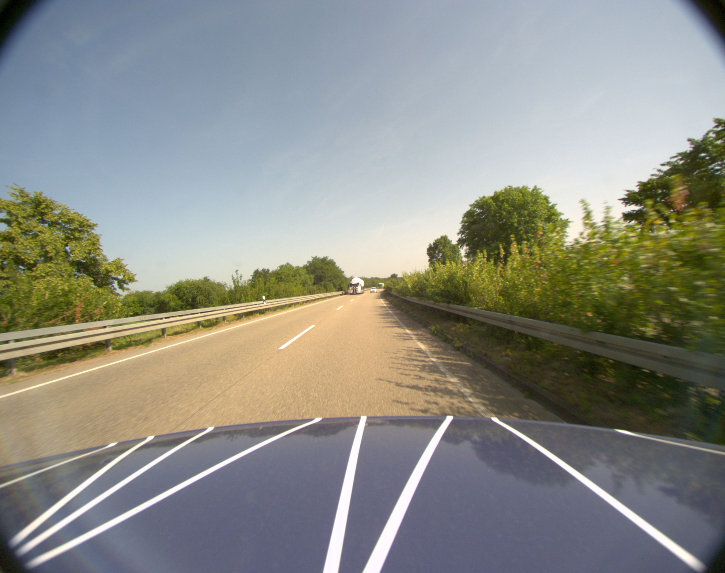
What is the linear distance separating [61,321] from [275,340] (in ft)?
22.7

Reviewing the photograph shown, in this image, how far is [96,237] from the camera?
14199mm

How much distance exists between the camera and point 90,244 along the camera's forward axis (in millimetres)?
14036

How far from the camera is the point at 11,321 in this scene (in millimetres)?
6475

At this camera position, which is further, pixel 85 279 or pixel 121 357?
pixel 85 279

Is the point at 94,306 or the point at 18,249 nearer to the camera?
the point at 94,306

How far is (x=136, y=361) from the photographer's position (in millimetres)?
6621

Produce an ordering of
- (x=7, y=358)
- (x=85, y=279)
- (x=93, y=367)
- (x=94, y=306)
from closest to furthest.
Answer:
(x=7, y=358)
(x=93, y=367)
(x=94, y=306)
(x=85, y=279)

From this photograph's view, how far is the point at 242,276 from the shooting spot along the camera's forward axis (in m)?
21.9

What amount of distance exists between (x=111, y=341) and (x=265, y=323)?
6569 millimetres

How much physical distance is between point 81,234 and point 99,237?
57.6 inches

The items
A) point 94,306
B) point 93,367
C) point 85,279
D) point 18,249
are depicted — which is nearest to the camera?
point 93,367

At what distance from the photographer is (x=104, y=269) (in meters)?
14.2

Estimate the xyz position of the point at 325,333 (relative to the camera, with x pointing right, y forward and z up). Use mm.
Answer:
(-1430, 9471, -1633)

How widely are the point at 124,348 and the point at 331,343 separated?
6799 millimetres

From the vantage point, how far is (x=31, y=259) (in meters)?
12.0

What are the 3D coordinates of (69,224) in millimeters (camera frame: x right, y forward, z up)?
(-15586, 13458, 3402)

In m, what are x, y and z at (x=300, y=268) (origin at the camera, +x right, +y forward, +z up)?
(-16.83, 67.49, 5.62)

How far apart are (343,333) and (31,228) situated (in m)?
16.7

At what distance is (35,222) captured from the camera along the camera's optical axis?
1283cm

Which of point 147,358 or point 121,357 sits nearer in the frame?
point 147,358

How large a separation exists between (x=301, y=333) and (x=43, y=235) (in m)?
14.2

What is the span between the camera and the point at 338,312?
1781cm
